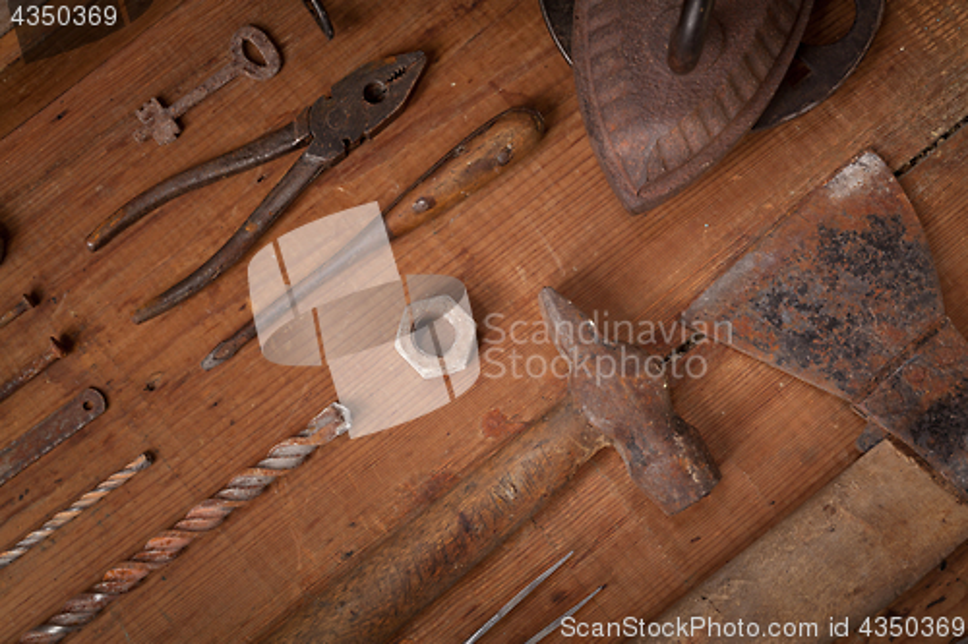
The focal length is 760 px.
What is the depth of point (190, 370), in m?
0.368
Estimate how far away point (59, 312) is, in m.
0.371
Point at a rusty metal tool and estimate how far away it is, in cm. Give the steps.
Pixel: (423, 202)
Endpoints: (202, 368), (539, 117)
Size in the image = √((539 - 202)² + (368 - 117)²) = 420 px
Actual size ≈ 19.0 cm
Distance from the camera = focal length × actual size / size in the image = 760 × 19.0 / 420 = 34.4 cm
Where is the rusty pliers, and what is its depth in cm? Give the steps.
Pixel: (324, 153)
Endpoints: (134, 316), (424, 57)
Size in the image = √((424 - 134)² + (316 - 57)²) = 389 px
Actual size ≈ 18.1 cm
Distance from the camera = focal length × actual size / size in the image = 760 × 18.1 / 389 = 35.4 cm
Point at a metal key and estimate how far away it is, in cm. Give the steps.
Pixel: (235, 68)
Endpoints: (134, 138), (272, 41)
Size in the image = √((272 - 134)² + (138 - 41)²) = 169 px
Actual size ≈ 8.2 cm
Distance from the camera = focal length × actual size / size in the image = 760 × 8.2 / 169 = 36.9 cm
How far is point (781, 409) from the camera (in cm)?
36.0
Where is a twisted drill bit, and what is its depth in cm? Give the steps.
Pixel: (194, 526)
Endpoints: (31, 643), (345, 410)
Size in the image = √((345 - 31)² + (643 - 410)²) = 391 px
Actual size ≈ 18.3 cm
Distance from the camera = focal length × actual size / size in the image = 760 × 18.3 / 391 = 35.6 cm
